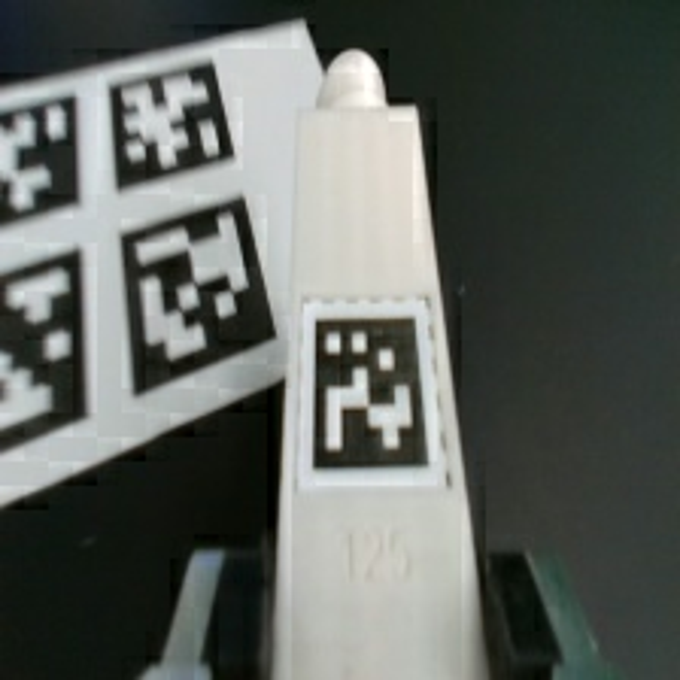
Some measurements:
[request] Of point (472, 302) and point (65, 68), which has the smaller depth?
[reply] point (472, 302)
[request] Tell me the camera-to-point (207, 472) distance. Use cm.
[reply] 14.7 cm
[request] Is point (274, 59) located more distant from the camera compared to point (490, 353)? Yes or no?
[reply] yes
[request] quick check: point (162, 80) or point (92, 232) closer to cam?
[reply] point (92, 232)
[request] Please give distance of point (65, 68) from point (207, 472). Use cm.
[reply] 15.2 cm
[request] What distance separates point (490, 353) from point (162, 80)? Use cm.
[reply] 16.5 cm
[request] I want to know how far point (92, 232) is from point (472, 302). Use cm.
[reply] 14.5 cm
